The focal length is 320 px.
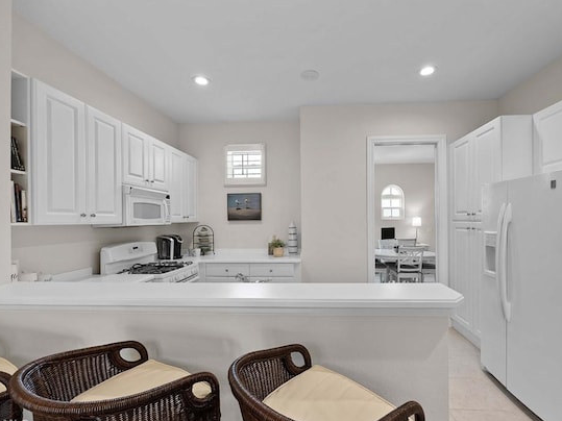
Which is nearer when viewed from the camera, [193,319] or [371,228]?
[193,319]

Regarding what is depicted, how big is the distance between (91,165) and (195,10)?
1.25m

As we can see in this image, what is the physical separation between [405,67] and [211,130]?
2673 millimetres

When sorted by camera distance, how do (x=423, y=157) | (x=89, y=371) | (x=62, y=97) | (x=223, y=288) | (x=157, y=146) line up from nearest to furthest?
(x=89, y=371)
(x=223, y=288)
(x=62, y=97)
(x=157, y=146)
(x=423, y=157)

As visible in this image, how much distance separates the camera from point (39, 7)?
2.06 m

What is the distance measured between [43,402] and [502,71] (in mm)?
3770

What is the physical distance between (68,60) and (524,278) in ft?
11.8

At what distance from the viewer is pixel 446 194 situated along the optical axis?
12.1 ft

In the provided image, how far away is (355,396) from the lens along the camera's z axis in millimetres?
994

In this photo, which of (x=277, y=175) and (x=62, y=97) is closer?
(x=62, y=97)

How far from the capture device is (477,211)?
3.08 metres

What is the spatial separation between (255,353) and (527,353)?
1.95 meters

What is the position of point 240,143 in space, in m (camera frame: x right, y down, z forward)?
(-0.56, -0.93, 4.49)

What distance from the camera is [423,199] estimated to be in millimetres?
8124

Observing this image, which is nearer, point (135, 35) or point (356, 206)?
point (135, 35)

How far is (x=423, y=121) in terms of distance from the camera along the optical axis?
3730 mm

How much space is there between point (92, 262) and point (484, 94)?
4.25 metres

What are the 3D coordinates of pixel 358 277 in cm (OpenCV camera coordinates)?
(91, 79, 378)

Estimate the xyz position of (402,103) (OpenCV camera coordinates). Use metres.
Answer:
(1.42, -1.24, 3.74)

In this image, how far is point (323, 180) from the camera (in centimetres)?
382

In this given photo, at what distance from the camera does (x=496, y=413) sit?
6.83 feet

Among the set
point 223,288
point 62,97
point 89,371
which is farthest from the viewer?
point 62,97

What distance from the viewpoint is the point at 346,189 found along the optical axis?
3.79 m
